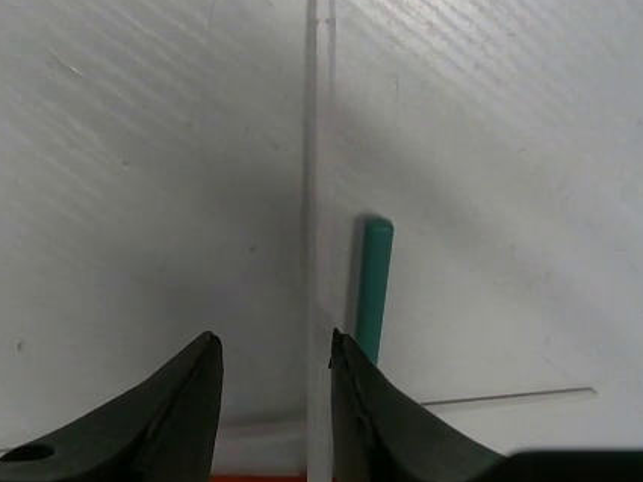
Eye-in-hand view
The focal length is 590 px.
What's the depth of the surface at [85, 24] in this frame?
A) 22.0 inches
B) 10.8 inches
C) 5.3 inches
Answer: C
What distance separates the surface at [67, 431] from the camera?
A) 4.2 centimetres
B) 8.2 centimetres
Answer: B
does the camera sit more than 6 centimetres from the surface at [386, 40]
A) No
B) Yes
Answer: B
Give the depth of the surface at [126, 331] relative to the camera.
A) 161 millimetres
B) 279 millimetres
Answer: A
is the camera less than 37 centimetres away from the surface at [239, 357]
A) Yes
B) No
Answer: A
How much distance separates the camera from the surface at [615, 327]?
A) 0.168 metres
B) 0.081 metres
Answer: A
